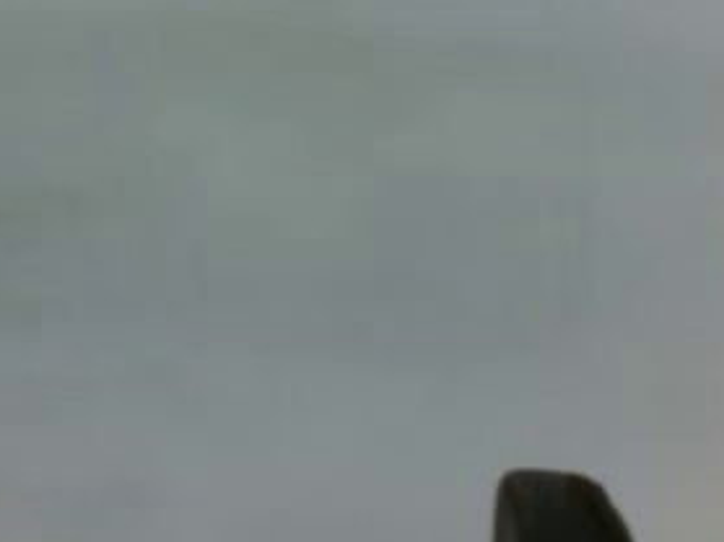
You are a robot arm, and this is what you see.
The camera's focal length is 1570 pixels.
Q1. How far away from the viewer does the surface at (460, 71) sit?
1: 11.8 inches
2: 22.7 inches
A1. 2

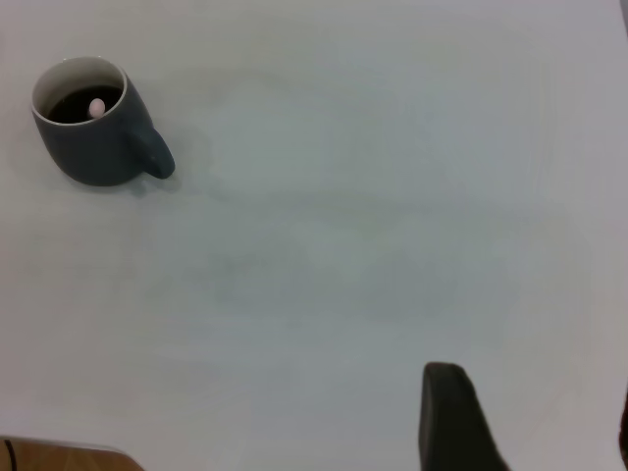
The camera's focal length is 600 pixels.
Q2. How far away from the viewer does the surface at (280, 170) sit?
1: 50.5 inches
2: 23.4 inches
A2. 2

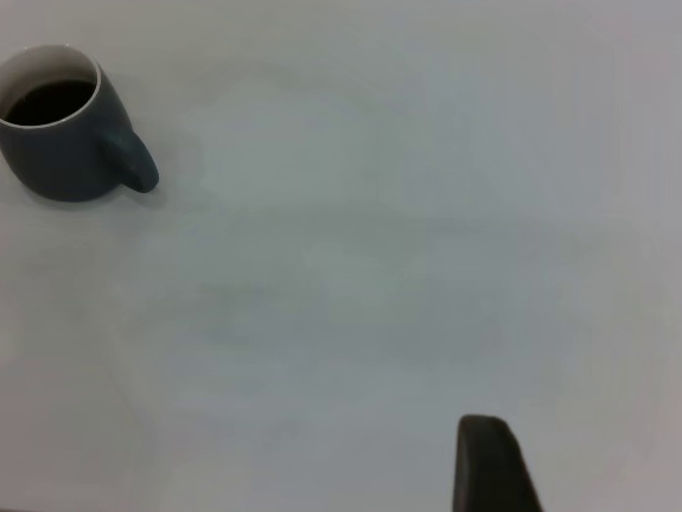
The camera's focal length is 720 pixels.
Q3. How far away from the viewer does the surface at (587, 51) sit?
1: 15.5 inches
2: 26.9 inches
A3. 2

